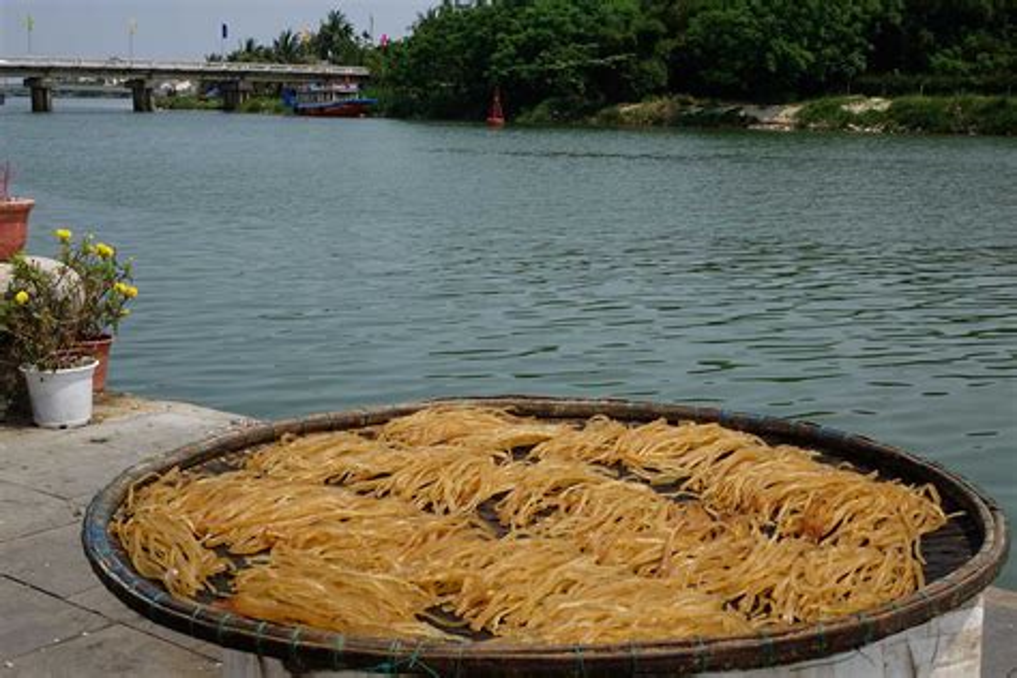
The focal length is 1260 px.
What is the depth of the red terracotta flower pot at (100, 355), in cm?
830.5
